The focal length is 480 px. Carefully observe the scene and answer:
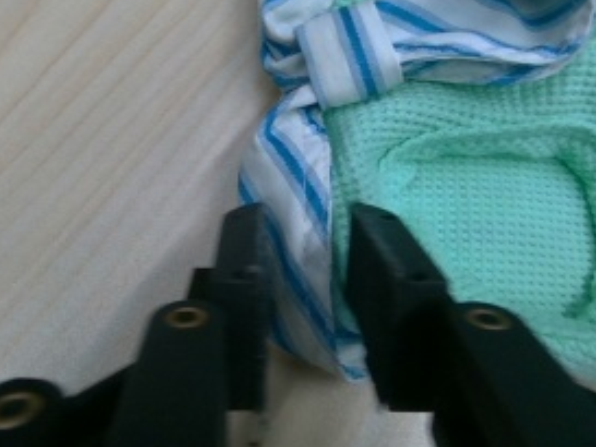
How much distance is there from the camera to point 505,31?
12.3 cm

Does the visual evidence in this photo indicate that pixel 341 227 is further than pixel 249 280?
Yes

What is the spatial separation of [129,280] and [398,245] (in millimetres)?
68

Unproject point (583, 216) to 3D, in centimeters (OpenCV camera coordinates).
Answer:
(7.1, -0.2, 12.2)

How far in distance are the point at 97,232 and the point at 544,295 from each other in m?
0.109

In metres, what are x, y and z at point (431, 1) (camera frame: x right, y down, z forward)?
(0.035, -0.060, 0.128)

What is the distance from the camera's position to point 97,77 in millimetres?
134

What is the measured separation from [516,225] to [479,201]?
0.010m

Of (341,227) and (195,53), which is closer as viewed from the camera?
(341,227)

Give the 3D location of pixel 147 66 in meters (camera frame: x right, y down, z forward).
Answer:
(-0.045, -0.047, 0.137)

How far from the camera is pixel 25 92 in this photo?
0.424ft

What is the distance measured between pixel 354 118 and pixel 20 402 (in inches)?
3.51

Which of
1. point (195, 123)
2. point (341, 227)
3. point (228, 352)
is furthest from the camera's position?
point (195, 123)

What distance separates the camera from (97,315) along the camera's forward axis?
0.113 metres

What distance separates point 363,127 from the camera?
0.114 meters

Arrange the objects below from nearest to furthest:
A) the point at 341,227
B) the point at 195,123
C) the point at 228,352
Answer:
the point at 228,352, the point at 341,227, the point at 195,123

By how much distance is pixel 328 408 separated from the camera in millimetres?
113

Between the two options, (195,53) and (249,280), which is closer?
(249,280)

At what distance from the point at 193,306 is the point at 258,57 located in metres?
0.094

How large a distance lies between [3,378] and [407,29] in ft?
0.424

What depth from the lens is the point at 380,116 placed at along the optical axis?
11.6cm

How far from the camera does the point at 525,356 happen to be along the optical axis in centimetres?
6.3

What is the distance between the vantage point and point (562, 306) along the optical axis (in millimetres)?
112
